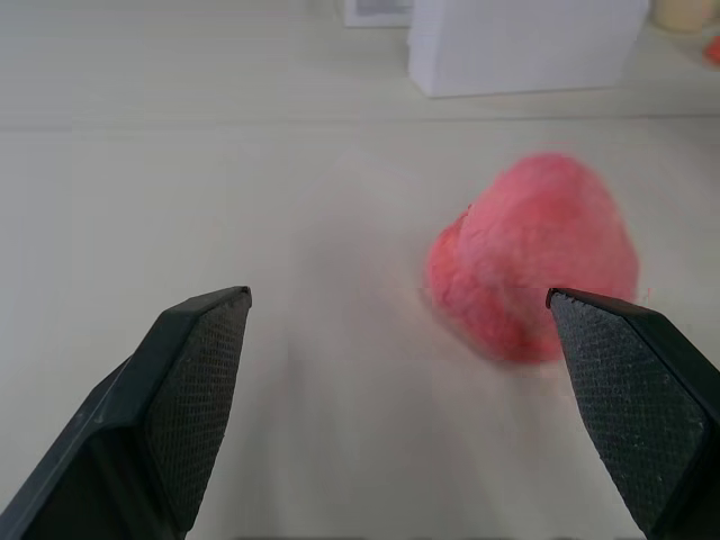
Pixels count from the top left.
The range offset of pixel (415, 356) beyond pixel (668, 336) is 82 mm.
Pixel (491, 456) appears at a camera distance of 121 mm.
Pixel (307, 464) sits 117 mm from the camera.
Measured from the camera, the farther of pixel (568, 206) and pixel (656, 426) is pixel (568, 206).
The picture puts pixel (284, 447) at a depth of 119 mm.
